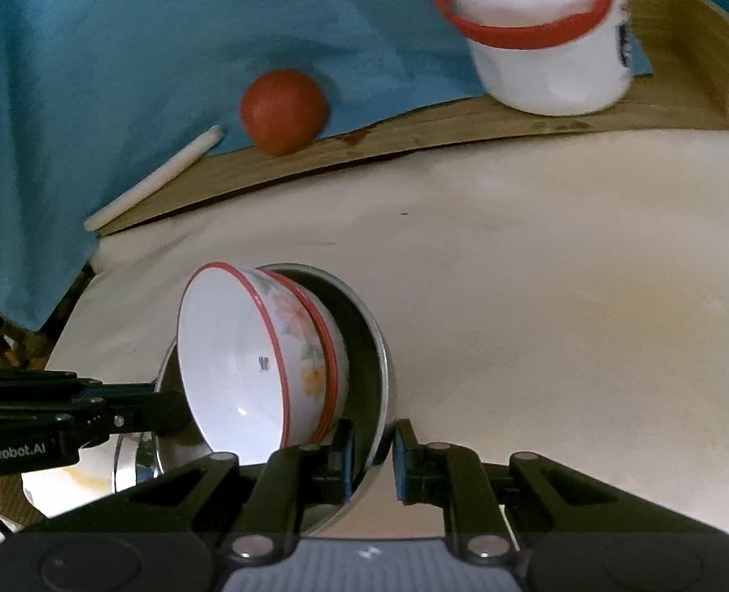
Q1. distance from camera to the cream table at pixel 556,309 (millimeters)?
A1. 219

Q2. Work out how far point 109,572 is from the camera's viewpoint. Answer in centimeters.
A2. 3.8

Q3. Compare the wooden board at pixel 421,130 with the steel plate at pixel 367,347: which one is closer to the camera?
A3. steel plate

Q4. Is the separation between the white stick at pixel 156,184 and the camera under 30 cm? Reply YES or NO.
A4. NO.

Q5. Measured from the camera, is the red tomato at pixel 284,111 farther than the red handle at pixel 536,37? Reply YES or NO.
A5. YES.

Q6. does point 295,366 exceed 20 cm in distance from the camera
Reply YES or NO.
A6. NO.

